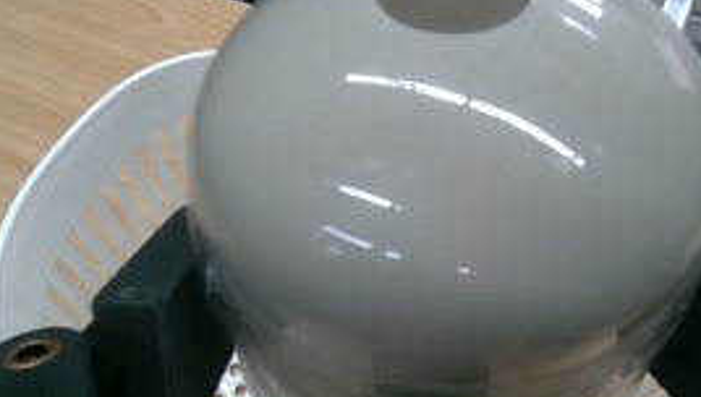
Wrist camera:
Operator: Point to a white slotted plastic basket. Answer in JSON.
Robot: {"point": [74, 228]}
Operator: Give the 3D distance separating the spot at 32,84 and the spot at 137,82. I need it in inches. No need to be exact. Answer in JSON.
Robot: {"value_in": 8}
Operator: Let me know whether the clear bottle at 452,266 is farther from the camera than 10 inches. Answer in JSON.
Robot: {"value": null}
